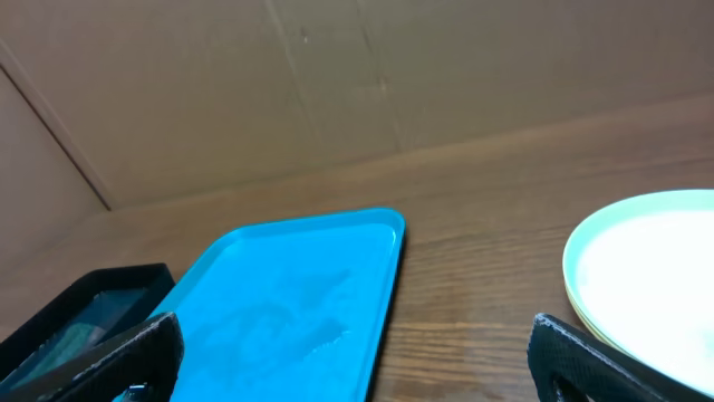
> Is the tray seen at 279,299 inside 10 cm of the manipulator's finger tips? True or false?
False.
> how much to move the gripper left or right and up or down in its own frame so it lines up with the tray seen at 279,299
8.4 cm left; 19.6 cm down.
